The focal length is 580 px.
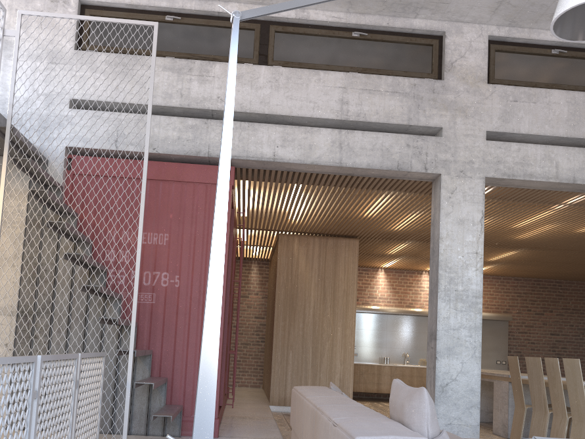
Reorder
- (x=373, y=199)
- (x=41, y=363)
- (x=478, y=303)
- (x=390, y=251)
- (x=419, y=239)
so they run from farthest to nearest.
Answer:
(x=390, y=251) → (x=419, y=239) → (x=373, y=199) → (x=478, y=303) → (x=41, y=363)

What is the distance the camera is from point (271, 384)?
32.7 ft

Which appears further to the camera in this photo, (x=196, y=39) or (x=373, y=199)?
(x=373, y=199)

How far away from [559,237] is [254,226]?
5.27 meters

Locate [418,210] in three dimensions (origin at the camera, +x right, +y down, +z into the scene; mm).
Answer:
(1856, -125, 8638)

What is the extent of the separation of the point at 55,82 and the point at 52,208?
155 centimetres

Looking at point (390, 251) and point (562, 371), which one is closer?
point (390, 251)

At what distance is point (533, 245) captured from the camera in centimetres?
1076

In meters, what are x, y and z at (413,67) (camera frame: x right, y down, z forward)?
(1.45, -1.81, 7.27)

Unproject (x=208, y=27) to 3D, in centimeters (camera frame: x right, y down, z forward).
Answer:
(-100, -225, 715)

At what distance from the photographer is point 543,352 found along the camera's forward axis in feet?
47.7

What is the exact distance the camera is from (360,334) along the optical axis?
1383cm

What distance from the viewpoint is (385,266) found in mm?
14307

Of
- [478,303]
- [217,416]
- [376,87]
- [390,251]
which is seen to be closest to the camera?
[217,416]

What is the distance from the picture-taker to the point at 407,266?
14.1m

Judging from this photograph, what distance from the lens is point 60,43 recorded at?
6.85m

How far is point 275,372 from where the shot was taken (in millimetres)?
10027

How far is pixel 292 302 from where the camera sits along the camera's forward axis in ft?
33.9

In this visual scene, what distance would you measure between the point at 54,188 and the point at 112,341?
1.83 metres

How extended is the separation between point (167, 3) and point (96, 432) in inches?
192

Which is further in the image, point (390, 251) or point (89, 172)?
point (390, 251)

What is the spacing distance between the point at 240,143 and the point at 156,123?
982 mm

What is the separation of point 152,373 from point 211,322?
4.06 metres
